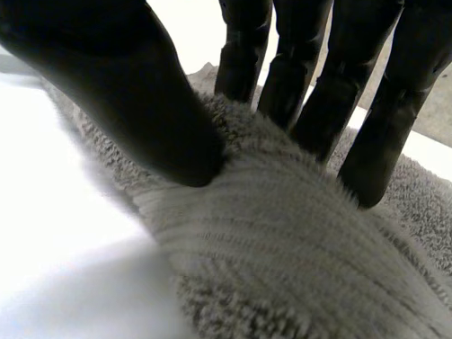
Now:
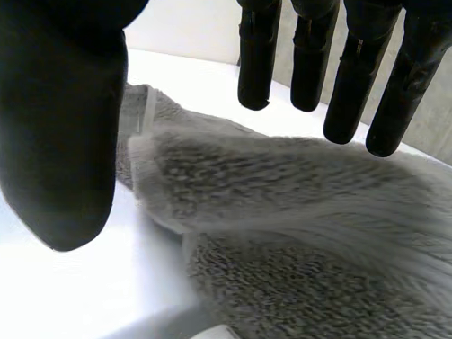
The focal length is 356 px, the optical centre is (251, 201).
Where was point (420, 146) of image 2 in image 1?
out of view
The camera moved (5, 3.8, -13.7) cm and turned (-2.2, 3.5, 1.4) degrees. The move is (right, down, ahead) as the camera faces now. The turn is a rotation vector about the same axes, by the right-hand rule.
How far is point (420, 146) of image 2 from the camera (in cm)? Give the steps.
Match in image 1: out of view, so can't triangulate
Depth ≈ 66.7 cm
